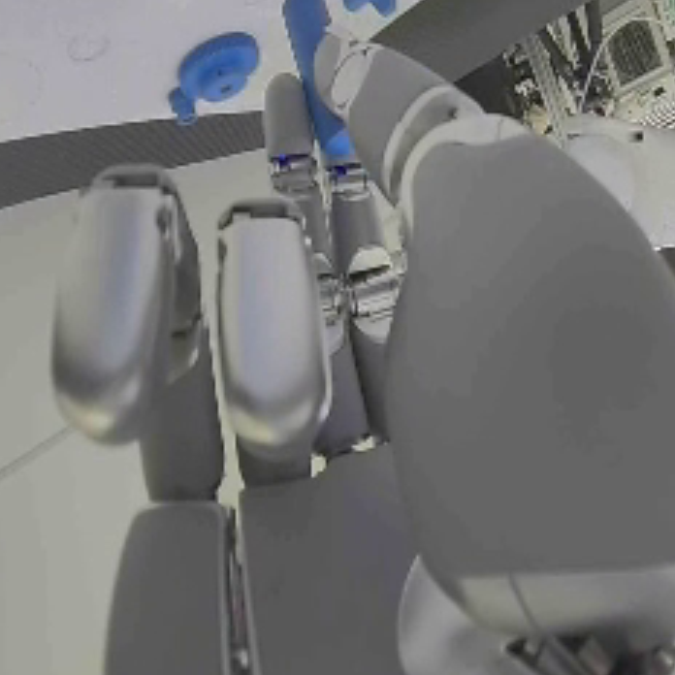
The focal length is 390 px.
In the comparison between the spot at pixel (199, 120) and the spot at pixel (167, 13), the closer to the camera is the spot at pixel (167, 13).
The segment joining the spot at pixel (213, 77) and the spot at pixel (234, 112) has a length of 13.0 cm.
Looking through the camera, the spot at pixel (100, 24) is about 16.0 cm away.
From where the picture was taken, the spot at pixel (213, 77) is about 23.7 cm away.
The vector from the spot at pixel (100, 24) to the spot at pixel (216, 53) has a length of 8.2 cm.
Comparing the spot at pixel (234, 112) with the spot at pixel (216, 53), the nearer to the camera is the spot at pixel (216, 53).
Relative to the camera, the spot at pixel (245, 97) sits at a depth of 33.3 cm.
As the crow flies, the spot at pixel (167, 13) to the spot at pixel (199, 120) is 17.5 cm.
